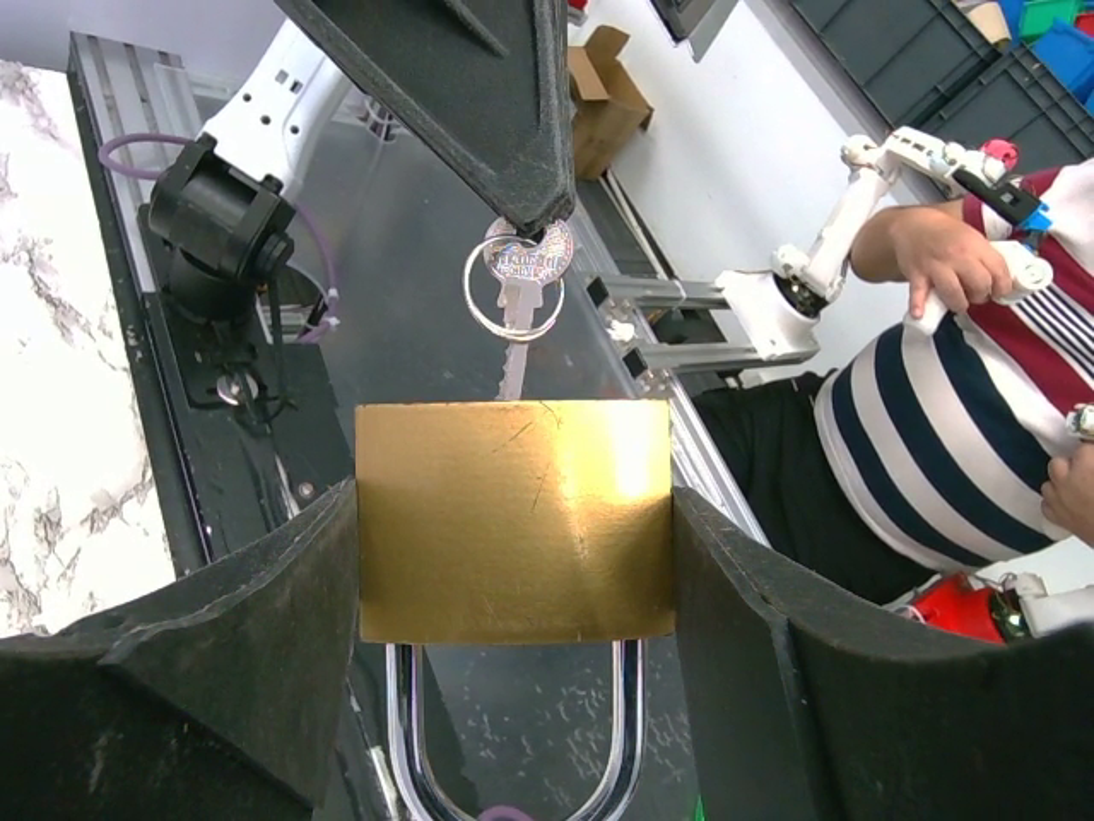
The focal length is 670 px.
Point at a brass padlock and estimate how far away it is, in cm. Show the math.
Position in the image: (515, 517)
Edge pixels: (512, 402), (516, 643)
Span in pixels = sqrt((516 - 512)**2 + (643 - 402)**2) = 241 px
Real span ~ 4.8 cm
Distance from the camera = focal length * real span / span in pixels = 670 * 4.8 / 241 = 13.3 cm
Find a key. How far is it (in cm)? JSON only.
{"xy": [522, 269], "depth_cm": 14.6}
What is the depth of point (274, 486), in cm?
50.3
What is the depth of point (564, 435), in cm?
13.5
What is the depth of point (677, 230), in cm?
272.3
